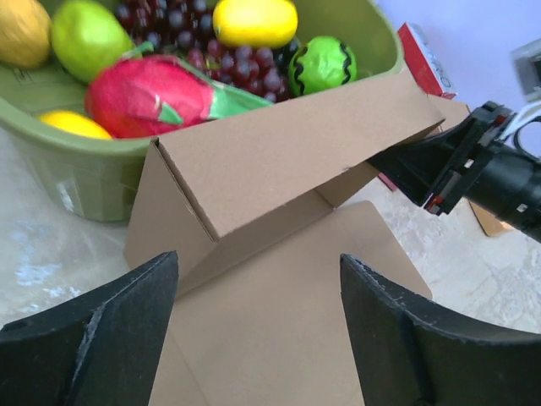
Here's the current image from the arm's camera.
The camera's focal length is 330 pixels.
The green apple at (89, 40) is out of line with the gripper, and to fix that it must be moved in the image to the right.
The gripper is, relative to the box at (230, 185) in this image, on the right.
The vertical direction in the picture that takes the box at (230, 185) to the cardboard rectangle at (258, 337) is down.
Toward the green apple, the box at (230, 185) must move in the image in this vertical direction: up.
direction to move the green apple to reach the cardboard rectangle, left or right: right
